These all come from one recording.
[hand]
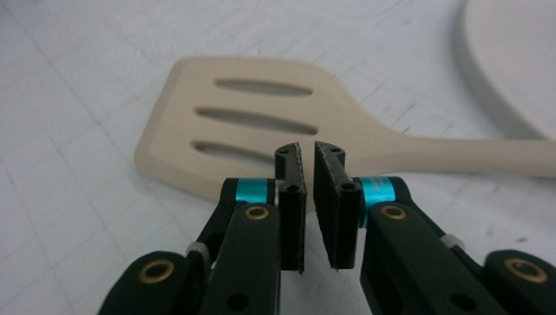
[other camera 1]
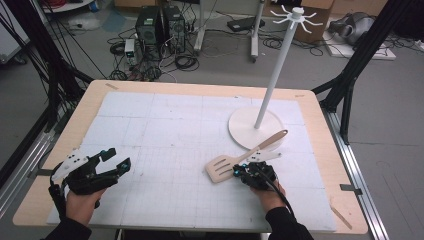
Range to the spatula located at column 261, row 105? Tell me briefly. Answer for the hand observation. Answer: Roughly 14.8 cm.
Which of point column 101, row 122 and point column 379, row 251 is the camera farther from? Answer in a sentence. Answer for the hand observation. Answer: That's point column 101, row 122.
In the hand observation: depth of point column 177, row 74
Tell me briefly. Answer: About 16.9 cm from the camera.
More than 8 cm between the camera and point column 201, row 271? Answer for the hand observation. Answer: no
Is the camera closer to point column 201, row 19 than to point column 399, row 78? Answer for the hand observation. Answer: no
